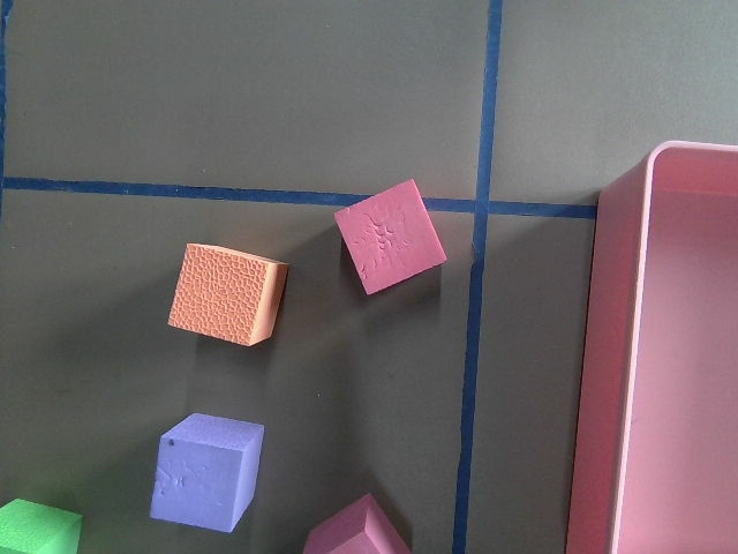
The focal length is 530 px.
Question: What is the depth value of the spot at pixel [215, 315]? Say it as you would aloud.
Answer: thirty-seven centimetres

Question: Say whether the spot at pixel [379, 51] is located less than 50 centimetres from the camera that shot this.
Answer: yes

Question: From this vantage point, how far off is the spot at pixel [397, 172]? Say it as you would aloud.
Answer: forty-two centimetres

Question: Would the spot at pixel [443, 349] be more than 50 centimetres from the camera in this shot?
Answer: no

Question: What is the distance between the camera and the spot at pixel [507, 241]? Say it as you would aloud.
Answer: forty-two centimetres

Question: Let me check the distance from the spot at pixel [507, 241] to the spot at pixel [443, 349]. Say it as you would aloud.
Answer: ten centimetres

